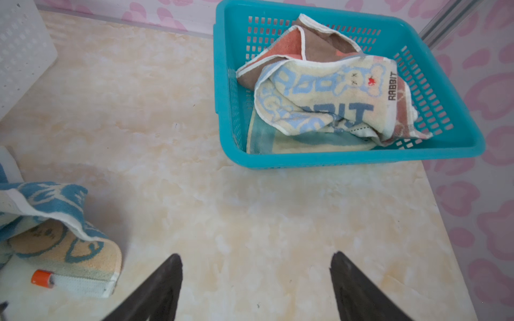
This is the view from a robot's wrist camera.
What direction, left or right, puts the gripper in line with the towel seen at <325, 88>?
right
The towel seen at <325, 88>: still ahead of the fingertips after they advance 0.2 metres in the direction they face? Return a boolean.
True
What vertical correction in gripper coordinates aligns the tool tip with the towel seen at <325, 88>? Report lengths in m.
up by 0.053
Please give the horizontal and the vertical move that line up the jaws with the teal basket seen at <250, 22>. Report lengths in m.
left by 0.004 and up by 0.144
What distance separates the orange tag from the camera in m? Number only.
0.191
